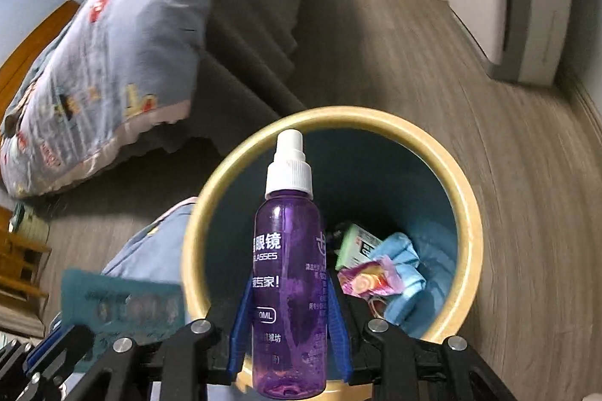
Which object, the pink wrapper or the purple spray bottle, has more distance to the camera?
The pink wrapper.
Set the gripper width for the purple spray bottle: how wide is it? Answer in meters. A rough figure will do.
Around 0.03m.
So how far away from us is the green box in this picture? Answer in meters. A rough figure will do.
Around 0.35m.
what's the real distance the pink wrapper at (368,283) to the green box at (357,249)
Answer in meters. A rough figure will do.
Around 0.06m.
